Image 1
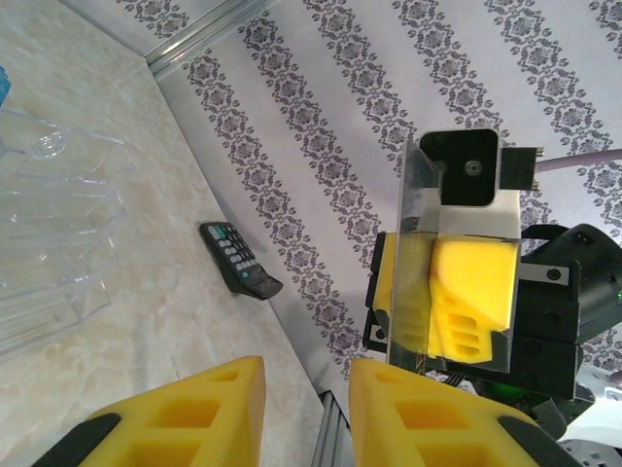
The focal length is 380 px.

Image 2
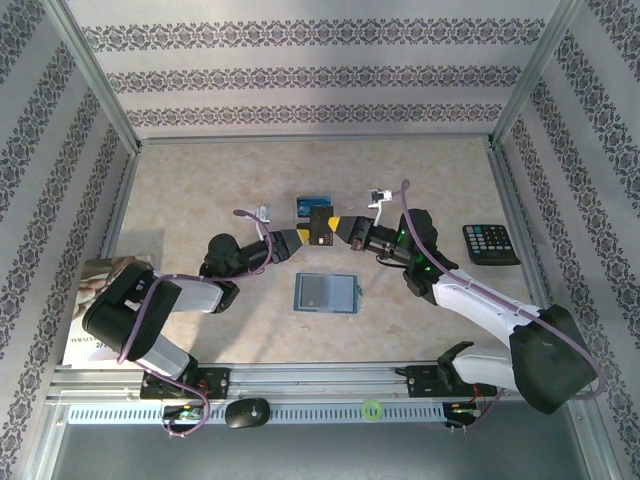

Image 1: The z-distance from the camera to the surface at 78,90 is 43.5 centimeters.
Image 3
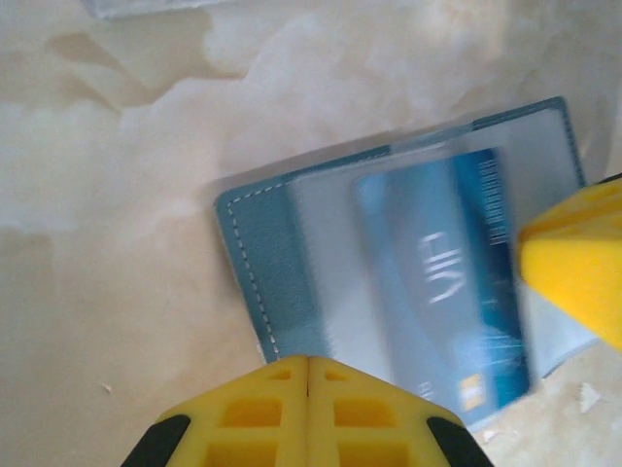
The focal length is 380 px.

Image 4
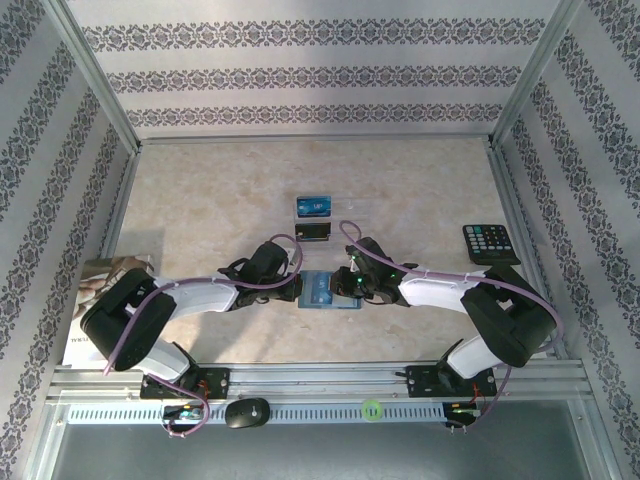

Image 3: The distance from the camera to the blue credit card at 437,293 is 11.6 centimeters.
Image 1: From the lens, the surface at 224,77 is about 75.0 centimeters away.
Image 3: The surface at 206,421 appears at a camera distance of 6.3 centimeters.
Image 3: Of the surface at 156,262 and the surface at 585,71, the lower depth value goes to the surface at 156,262.
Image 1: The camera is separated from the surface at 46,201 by 31.0 centimeters.
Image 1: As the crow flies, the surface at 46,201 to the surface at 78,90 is 19.3 centimeters.
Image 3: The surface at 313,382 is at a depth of 7.7 centimeters.
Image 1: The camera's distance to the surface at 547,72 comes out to 64.8 centimeters.
